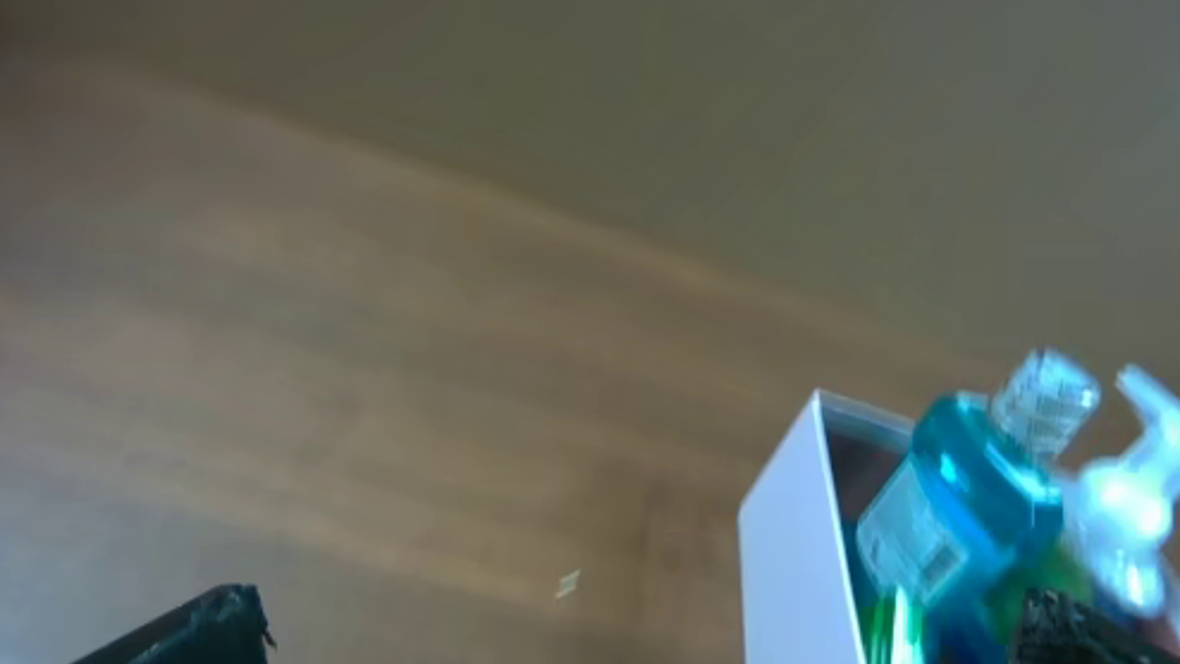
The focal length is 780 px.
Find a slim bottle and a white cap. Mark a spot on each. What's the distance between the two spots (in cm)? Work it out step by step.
Slim bottle: at (961, 519), depth ≈ 33.5 cm
White cap: at (1126, 490), depth ≈ 35.0 cm
Gap in the image plane ≈ 8.2 cm
Depth gap = 35.0 - 33.5 = 1.5 cm
Distance = √(gap in the image plane² + depth gap²) = √(8.2² + 1.5²) = 8.3 cm
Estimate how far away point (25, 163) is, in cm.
46.0
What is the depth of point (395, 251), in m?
0.52
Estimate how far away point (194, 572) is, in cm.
30.5
